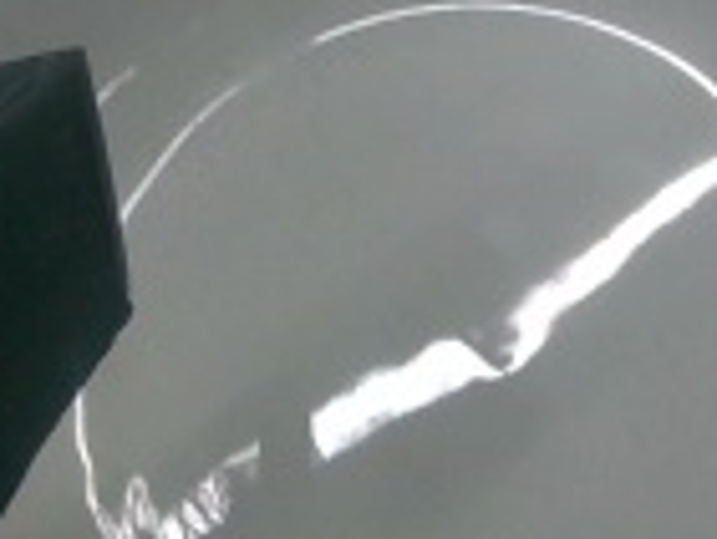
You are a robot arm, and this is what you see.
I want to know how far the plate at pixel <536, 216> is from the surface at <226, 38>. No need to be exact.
Roughly 5 centimetres
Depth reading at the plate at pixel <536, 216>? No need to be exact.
Roughly 15 centimetres
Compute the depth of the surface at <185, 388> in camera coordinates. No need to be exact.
Roughly 15 centimetres
